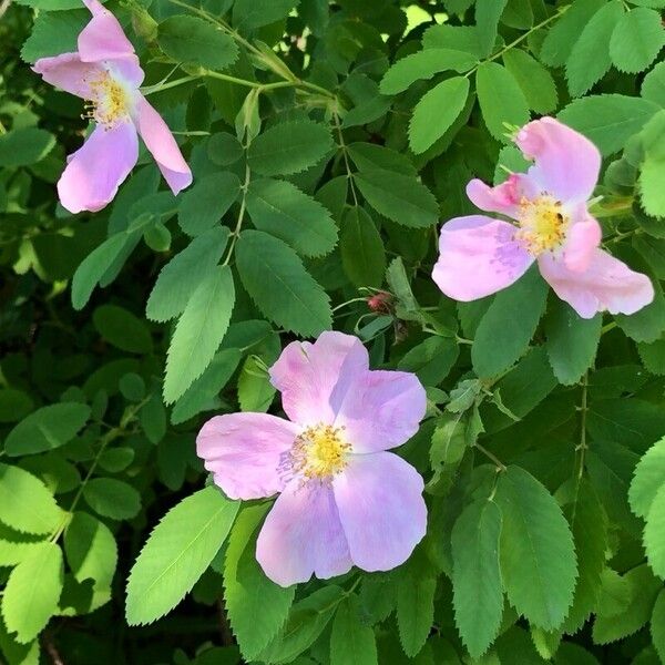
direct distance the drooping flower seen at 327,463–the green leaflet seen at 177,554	39 mm
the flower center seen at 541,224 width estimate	12 mm
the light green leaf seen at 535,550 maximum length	35 mm
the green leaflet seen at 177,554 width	14 mm
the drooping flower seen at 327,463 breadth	53 mm
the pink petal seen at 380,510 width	19 mm
